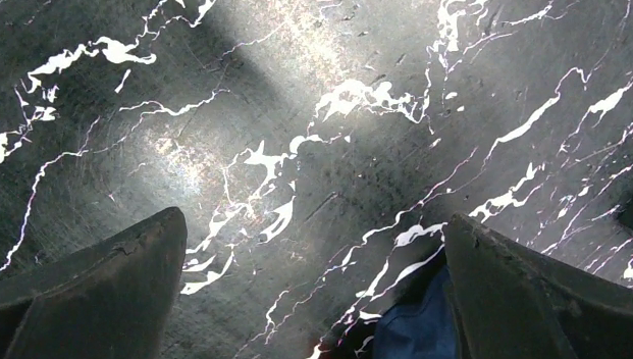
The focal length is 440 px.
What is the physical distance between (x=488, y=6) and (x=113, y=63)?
0.19 m

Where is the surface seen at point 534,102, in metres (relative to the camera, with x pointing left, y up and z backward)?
(-0.135, 0.048, -0.269)

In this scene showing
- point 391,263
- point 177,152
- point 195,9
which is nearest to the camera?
point 195,9

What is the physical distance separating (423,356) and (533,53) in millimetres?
207

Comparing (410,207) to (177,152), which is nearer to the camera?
(177,152)

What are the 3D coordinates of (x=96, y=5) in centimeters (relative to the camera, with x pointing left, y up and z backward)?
(8.7, 6.9, -17.2)

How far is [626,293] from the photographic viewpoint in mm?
80

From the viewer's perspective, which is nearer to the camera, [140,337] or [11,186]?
[140,337]

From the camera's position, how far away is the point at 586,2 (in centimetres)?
24.9

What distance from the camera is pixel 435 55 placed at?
0.760ft

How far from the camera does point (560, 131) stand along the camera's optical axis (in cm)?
28.7

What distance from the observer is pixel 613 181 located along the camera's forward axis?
1.080 ft

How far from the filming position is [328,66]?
0.706ft

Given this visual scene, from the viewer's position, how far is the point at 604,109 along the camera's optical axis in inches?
11.51

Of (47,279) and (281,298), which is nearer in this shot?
(47,279)

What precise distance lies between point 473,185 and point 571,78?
9.0 cm

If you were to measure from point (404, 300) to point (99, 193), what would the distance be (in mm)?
207

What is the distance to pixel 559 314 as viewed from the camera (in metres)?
0.08

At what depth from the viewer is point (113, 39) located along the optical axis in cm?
17.9

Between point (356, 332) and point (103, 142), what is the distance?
205 millimetres

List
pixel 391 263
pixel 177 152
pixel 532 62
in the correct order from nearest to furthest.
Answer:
pixel 177 152, pixel 532 62, pixel 391 263

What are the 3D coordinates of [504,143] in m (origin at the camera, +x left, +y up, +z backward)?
(-0.118, 0.023, -0.275)

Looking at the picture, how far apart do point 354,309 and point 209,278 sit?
10.2 centimetres
